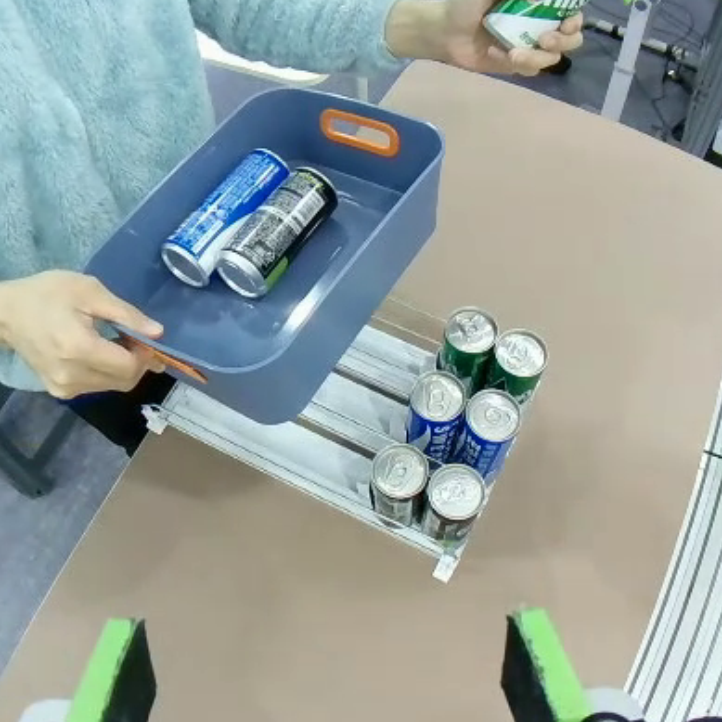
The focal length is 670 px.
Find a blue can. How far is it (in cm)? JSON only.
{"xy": [192, 251], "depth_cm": 52.2}
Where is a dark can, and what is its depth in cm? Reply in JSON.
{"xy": [255, 260], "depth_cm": 51.2}
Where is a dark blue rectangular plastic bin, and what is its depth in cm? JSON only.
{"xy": [279, 368], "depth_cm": 45.5}
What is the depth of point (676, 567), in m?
0.78
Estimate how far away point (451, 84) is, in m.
0.96
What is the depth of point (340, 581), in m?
0.68
